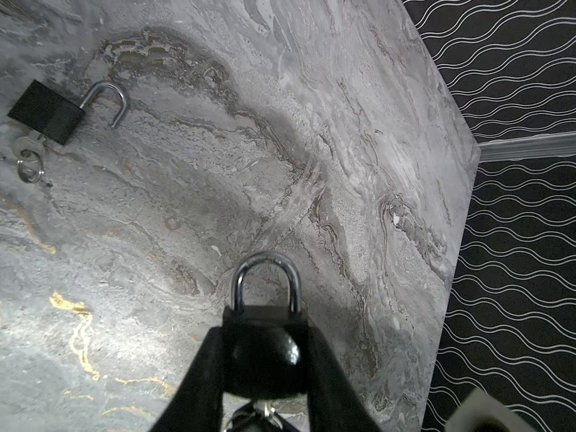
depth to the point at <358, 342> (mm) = 400
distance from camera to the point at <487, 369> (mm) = 558
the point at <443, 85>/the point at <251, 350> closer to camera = point at <251, 350>
